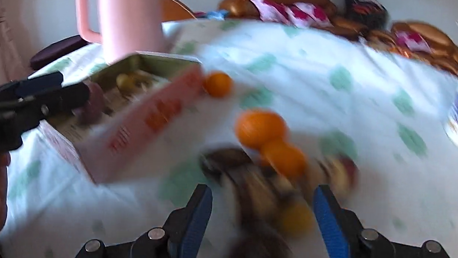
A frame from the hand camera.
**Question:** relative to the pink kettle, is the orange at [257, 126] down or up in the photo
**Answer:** down

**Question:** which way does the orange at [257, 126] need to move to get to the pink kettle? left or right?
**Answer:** left

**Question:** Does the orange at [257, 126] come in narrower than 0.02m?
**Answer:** no

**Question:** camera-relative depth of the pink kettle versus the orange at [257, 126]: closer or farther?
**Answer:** farther

